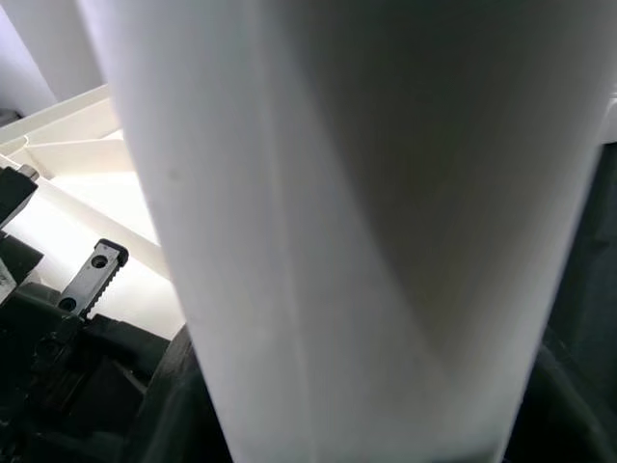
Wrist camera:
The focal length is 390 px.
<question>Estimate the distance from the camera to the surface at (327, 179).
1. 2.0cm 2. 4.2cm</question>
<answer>2</answer>
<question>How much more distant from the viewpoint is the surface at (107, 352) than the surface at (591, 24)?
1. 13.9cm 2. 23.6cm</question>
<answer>1</answer>
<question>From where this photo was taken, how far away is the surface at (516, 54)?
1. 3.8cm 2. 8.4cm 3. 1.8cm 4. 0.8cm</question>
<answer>1</answer>
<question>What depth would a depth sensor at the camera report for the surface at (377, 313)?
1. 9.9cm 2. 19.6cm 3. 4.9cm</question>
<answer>3</answer>
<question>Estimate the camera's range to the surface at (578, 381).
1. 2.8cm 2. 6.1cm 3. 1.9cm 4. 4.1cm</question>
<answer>2</answer>
